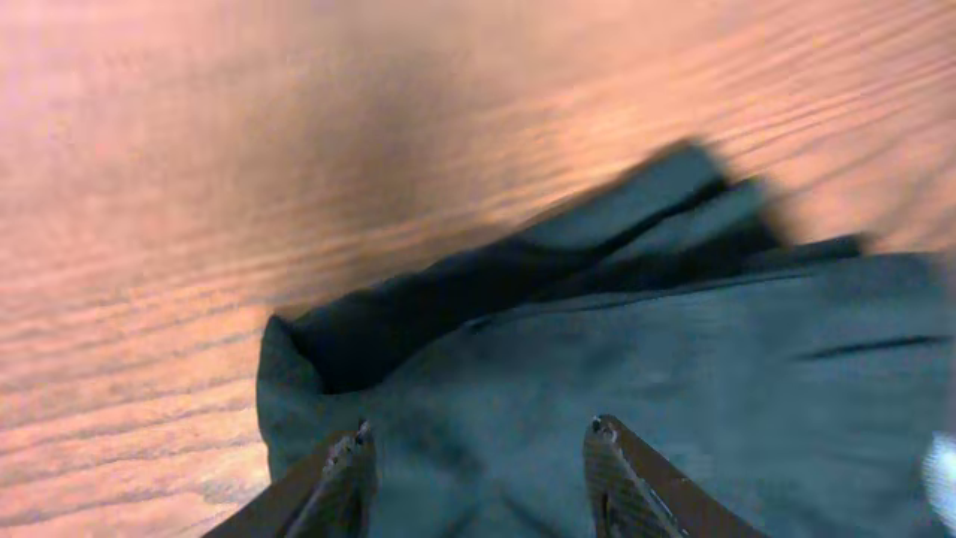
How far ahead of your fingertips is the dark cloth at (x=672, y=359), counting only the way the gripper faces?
2.9 inches.
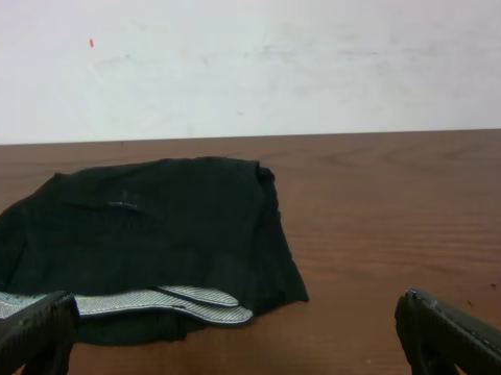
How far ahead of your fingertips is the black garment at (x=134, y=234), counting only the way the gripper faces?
6.8 inches.
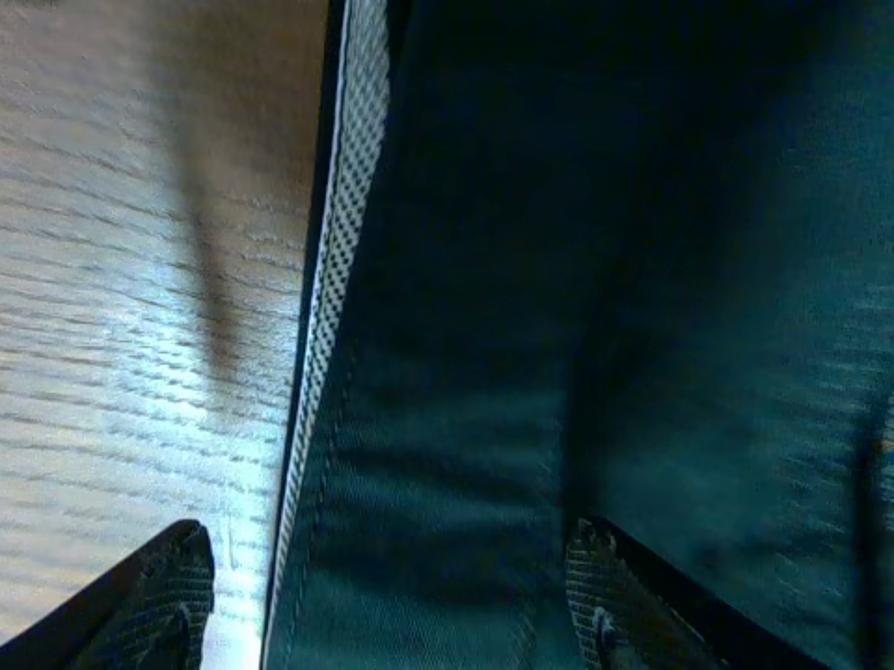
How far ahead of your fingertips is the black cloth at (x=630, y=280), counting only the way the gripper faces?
1.4 inches.
